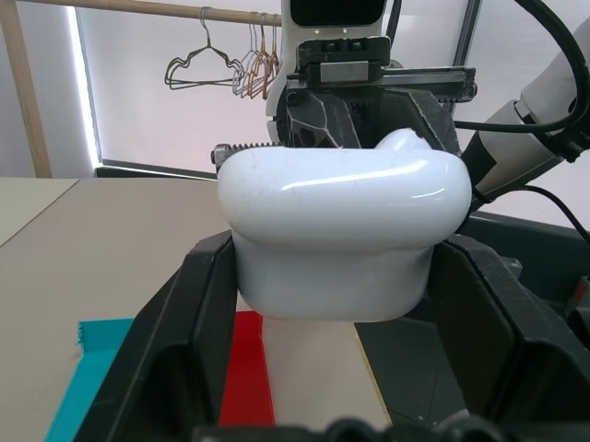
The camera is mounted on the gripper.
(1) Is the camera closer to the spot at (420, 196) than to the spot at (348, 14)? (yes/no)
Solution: yes
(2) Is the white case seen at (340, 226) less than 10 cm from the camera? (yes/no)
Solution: yes
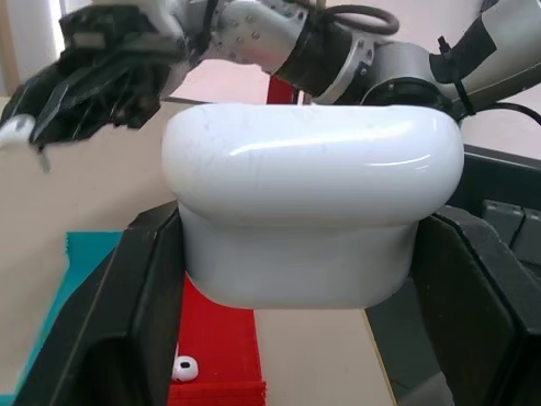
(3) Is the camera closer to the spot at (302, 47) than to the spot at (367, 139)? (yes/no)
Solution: no
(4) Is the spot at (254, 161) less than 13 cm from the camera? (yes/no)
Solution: yes
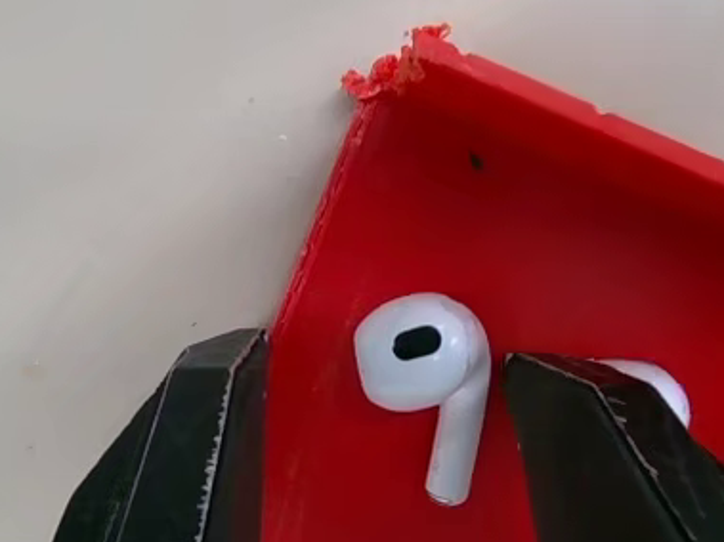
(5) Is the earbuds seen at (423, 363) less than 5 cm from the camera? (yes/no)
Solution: no
